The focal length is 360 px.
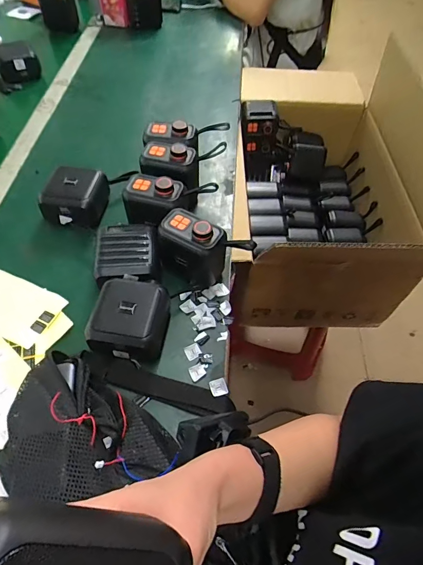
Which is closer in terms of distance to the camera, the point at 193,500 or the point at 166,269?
the point at 193,500

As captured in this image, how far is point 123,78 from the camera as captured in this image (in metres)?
0.862

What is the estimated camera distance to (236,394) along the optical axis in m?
1.248

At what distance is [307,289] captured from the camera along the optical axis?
714mm

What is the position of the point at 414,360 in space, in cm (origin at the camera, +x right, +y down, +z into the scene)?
(74.2, 28.7, 132.3)

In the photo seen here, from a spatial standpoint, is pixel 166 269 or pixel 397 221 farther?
pixel 397 221

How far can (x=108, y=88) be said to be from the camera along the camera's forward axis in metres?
0.844

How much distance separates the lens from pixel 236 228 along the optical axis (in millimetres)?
687

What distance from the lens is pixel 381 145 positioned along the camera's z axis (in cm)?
82.5

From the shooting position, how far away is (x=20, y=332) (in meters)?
0.468

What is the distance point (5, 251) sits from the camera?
558mm

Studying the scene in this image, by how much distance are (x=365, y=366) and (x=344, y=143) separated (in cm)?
80.1

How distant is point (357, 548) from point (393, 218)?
2.277 feet

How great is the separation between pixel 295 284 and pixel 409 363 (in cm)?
90.2

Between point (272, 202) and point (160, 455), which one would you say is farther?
point (272, 202)

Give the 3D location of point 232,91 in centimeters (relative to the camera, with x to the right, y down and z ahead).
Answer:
(4.9, -43.9, 83.4)

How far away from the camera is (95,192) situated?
57.0 centimetres

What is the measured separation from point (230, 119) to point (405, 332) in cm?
101.8

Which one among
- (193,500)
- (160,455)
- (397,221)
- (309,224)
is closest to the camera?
(193,500)

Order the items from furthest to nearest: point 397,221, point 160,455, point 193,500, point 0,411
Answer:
1. point 397,221
2. point 0,411
3. point 160,455
4. point 193,500

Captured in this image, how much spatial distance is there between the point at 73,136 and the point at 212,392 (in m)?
0.595

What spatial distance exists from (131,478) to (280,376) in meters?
0.952

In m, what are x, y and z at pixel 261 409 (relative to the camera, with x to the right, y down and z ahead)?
(0.175, 0.443, 1.253)
